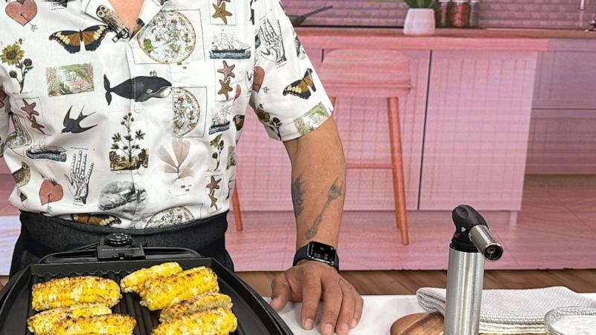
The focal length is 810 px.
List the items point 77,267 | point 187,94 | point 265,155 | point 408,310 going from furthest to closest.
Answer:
1. point 265,155
2. point 187,94
3. point 408,310
4. point 77,267

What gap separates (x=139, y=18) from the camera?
1.51 m

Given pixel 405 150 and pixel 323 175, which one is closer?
pixel 323 175

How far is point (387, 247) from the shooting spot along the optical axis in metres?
3.71

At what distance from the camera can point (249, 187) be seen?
3657 mm

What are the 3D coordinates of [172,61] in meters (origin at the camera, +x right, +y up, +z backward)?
(-0.24, 0.21, -1.53)

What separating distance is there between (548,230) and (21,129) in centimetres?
296

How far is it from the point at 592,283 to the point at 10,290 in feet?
10.4

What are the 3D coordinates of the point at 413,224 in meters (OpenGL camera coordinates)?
(0.53, -0.26, -3.84)

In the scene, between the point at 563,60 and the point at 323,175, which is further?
the point at 563,60

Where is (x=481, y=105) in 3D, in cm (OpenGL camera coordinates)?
(83, 28, -377)

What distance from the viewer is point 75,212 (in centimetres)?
149

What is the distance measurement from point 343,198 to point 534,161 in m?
2.48

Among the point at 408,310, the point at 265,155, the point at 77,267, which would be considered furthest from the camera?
the point at 265,155

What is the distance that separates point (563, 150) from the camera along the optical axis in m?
3.92

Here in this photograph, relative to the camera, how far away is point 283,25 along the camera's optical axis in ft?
5.52

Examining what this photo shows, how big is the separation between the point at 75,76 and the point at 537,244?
2865mm

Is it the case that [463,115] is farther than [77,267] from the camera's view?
Yes

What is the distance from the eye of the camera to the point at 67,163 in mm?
1509

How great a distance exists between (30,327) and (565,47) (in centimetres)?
338

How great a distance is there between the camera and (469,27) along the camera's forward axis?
3819 millimetres

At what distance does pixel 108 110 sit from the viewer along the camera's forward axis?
150 centimetres

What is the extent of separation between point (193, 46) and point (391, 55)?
2.13 metres
